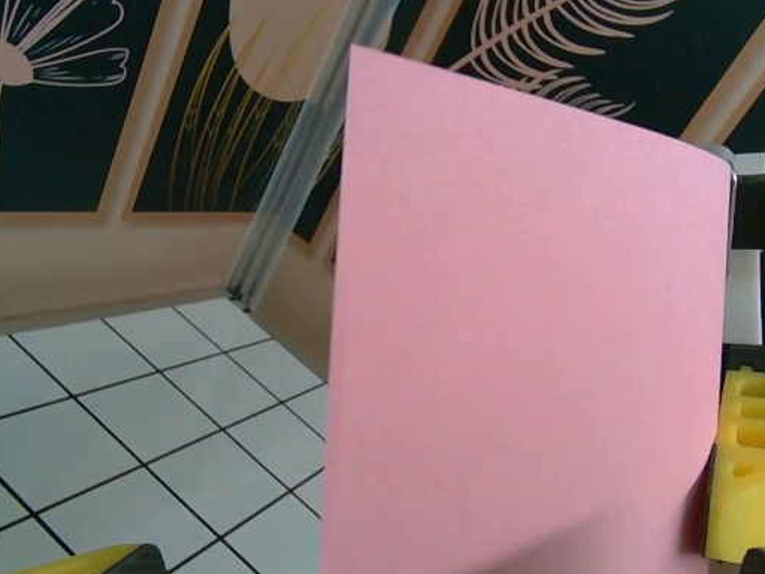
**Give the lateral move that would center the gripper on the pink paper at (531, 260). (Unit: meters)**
0.013m to the right.

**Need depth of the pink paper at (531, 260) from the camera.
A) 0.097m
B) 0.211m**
A) 0.097m

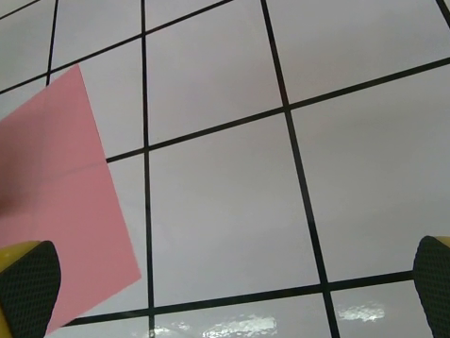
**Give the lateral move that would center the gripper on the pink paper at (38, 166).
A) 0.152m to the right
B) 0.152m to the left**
B) 0.152m to the left

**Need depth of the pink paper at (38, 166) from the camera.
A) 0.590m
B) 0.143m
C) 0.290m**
C) 0.290m

